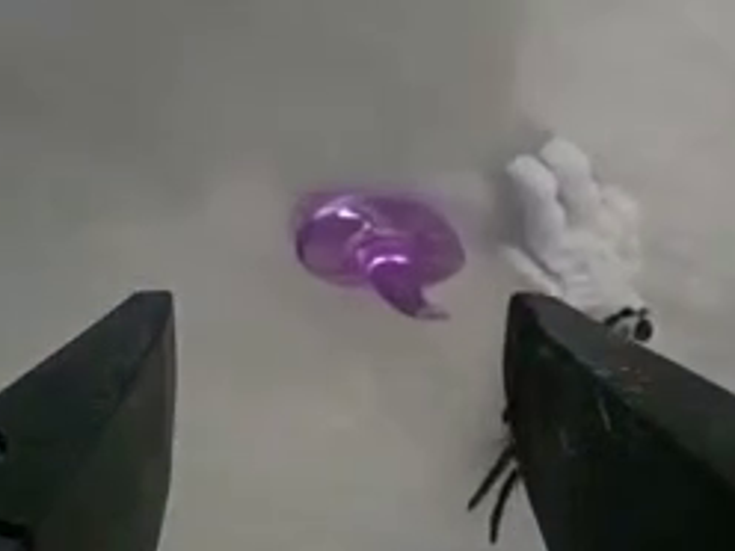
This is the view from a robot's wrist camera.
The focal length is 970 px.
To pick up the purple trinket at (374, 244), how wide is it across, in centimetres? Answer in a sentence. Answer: I'd say 1.5 cm.
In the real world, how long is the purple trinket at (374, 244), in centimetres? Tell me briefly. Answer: Maybe 2.5 cm.
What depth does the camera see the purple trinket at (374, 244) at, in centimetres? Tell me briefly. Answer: Roughly 13.7 cm from the viewpoint.
